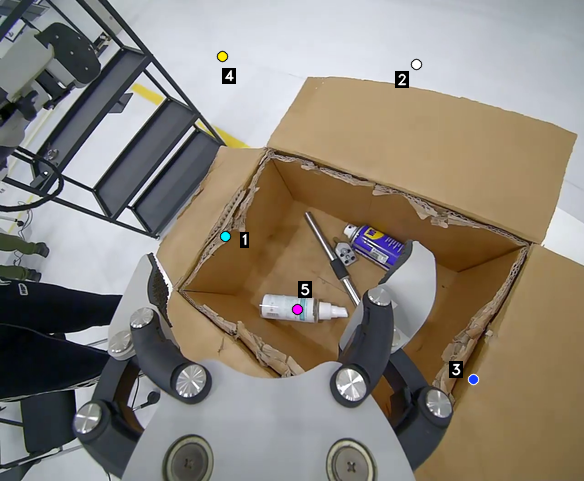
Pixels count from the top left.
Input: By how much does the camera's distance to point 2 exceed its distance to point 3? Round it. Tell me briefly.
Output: 41 inches more distance.
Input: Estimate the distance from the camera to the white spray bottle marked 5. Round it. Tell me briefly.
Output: Looks like 13 inches.
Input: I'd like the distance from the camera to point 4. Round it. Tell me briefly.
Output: Close to 73 inches.
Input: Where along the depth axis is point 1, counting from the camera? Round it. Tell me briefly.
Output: Around 12 inches.
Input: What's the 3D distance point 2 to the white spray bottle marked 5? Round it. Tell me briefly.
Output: About 64 inches.
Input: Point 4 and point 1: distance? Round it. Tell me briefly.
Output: I get 89 inches.
